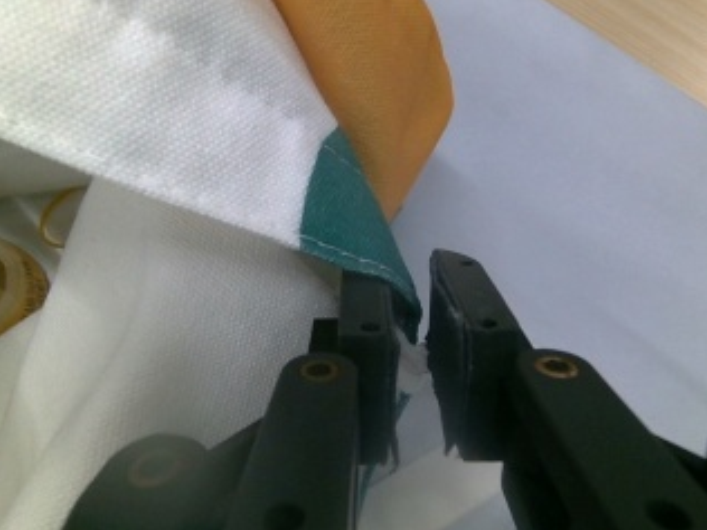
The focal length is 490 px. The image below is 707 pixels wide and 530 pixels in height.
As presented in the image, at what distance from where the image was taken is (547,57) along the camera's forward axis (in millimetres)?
218

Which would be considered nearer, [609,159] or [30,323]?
[30,323]

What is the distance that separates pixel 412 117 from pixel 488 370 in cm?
9.1

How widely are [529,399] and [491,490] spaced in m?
0.122

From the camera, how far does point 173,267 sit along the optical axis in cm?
9.2

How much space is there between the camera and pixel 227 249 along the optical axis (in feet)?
0.304

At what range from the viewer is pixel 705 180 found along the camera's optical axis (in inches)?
7.93

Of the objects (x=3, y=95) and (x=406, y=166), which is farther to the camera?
(x=406, y=166)

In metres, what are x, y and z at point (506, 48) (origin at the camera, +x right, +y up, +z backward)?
(0.070, 0.099, -0.219)

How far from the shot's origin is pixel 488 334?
76 mm

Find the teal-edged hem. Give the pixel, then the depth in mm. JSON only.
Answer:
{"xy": [354, 235], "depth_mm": 94}

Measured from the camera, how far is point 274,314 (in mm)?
92

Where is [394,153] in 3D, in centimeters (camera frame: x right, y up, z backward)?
(1.1, 3.0, -13.1)

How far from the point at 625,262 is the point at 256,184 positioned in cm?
16.6

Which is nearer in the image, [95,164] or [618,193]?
[95,164]

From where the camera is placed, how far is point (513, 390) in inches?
2.84

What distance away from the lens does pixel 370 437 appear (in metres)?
0.078

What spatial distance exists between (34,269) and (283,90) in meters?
0.144
